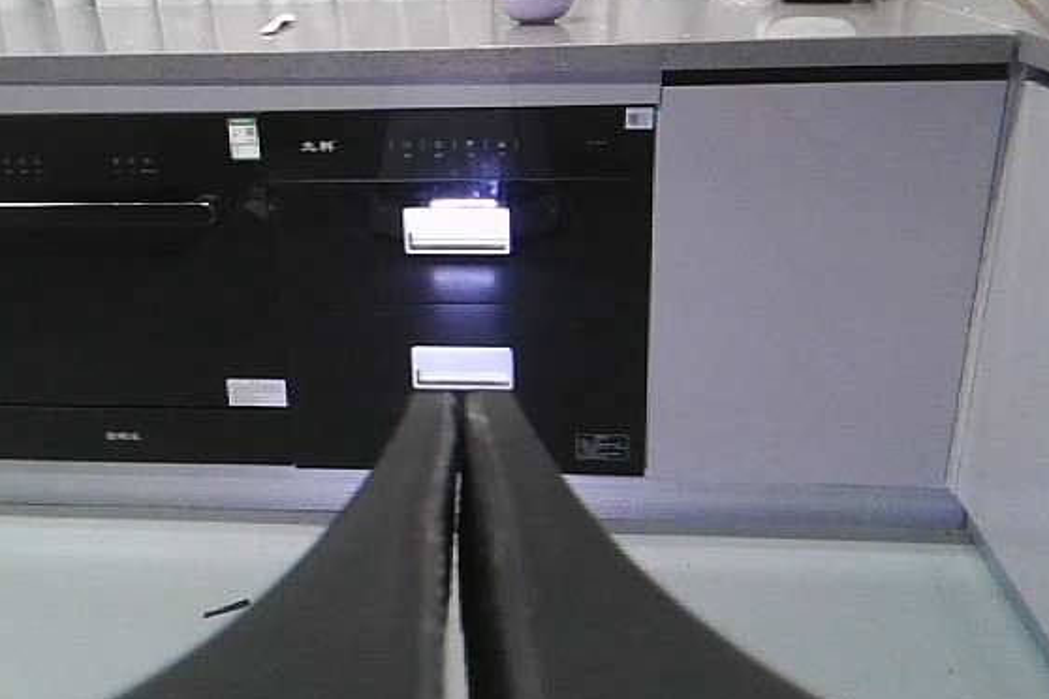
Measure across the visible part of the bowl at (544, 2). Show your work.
Real size ≈ 11.2 cm
Opposite edges: (501, 2), (572, 2)
Apparent size = 572 - 501 = 71 px
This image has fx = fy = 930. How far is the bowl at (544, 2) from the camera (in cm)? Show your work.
Depth = focal length · real size / apparent size = 930 · 11.2 / 71 = 146.7 cm
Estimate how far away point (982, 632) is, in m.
1.30
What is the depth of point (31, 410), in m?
1.59
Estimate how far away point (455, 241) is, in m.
1.41
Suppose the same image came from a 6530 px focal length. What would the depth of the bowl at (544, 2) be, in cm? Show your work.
Depth = focal length · real size / apparent size = 6530 · 11.2 / 71 = 1030.1 cm
